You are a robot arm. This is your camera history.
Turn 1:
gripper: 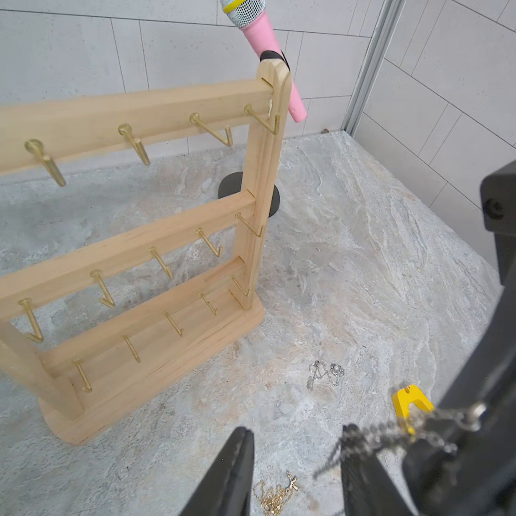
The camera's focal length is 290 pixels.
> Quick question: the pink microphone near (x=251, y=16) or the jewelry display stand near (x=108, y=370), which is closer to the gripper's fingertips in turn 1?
jewelry display stand
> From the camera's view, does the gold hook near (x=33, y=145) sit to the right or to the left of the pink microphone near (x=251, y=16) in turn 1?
left
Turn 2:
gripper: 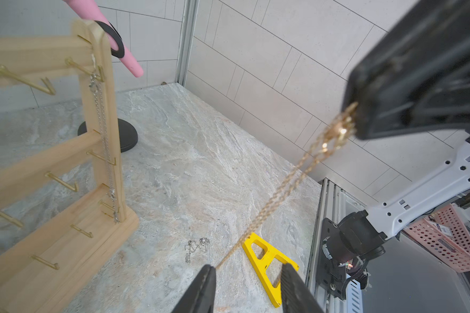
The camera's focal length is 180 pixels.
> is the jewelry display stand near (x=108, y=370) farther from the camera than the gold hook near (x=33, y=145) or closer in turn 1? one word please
farther
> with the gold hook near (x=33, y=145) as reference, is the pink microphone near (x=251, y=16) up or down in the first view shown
up
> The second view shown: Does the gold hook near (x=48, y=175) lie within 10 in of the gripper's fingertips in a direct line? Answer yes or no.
yes
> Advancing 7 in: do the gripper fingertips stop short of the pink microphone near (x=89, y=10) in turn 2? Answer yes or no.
yes
